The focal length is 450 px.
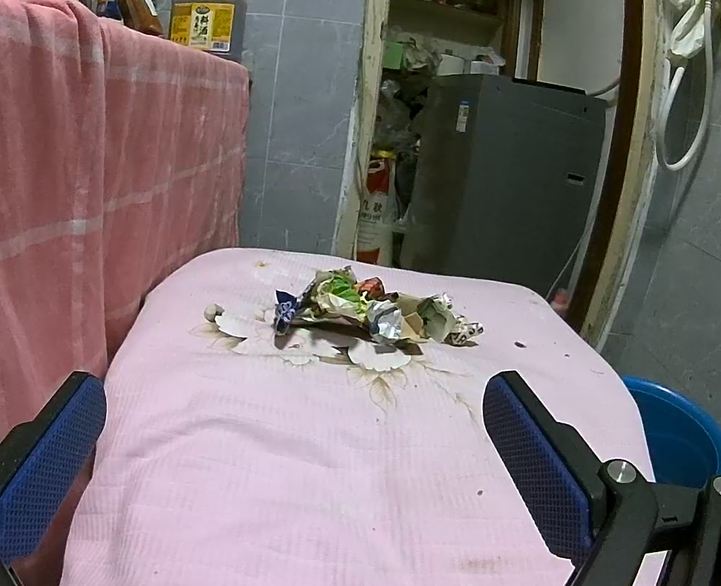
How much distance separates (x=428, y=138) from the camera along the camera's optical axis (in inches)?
62.31

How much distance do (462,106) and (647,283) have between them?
762 mm

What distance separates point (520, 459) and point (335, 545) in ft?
0.495

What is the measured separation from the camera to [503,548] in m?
0.209

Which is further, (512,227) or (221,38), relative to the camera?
(512,227)

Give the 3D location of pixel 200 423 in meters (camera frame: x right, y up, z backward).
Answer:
(-0.097, -0.084, -0.257)

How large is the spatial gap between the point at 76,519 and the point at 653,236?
123.5 cm

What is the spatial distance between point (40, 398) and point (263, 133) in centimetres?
72.2

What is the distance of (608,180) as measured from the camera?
3.389 feet

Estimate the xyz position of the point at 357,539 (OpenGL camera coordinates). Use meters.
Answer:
(0.003, -0.130, -0.208)

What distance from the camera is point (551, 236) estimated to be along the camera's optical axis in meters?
1.370

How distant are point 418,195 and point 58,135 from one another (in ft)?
5.177

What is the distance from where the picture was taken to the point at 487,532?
0.219m

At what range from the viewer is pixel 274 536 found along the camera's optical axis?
201 millimetres

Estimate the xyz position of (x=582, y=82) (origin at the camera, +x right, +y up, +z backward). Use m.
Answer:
(0.882, 0.758, -1.399)

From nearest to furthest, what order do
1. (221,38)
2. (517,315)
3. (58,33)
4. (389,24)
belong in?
1. (58,33)
2. (517,315)
3. (221,38)
4. (389,24)

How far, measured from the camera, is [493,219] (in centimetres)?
131.7

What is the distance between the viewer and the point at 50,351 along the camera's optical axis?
0.222 m

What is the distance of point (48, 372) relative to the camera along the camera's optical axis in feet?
0.728

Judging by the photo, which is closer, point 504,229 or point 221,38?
point 221,38

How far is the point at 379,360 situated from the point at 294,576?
198mm

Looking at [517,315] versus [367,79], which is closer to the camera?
[517,315]

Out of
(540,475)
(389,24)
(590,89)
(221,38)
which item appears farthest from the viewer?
(389,24)
